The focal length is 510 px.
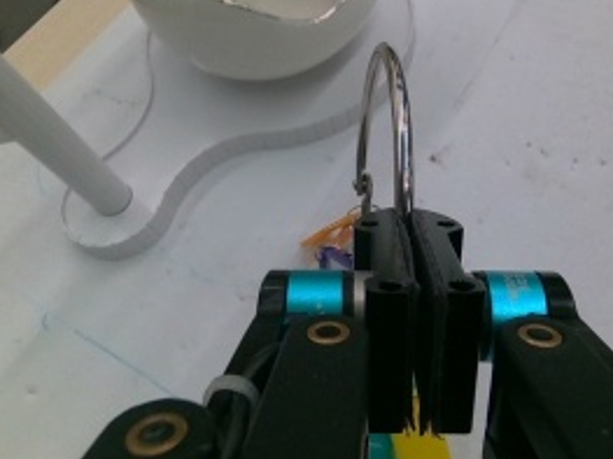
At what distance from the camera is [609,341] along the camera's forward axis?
0.702ft

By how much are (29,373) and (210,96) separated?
0.171 meters

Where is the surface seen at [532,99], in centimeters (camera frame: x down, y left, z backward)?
(-7.5, -12.9, -27.7)

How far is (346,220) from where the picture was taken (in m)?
0.260

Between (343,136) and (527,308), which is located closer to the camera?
(527,308)

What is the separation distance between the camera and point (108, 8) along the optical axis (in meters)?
0.389

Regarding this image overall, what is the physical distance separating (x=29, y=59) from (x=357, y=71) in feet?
0.822

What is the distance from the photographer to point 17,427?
9.65 inches

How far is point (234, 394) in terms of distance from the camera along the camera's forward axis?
6.7 centimetres

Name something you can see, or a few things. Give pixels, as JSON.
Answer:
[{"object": "key ring", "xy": [390, 124]}]

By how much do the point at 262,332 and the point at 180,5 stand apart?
18.8 cm

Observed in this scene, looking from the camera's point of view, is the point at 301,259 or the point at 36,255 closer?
the point at 301,259

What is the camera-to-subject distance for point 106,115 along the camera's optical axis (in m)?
0.308

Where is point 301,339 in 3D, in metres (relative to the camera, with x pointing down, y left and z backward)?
(0.015, 0.000, -0.071)

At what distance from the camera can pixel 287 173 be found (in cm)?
28.2

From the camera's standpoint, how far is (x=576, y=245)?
9.27 inches

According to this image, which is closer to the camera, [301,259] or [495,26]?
[301,259]

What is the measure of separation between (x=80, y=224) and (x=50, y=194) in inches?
1.76
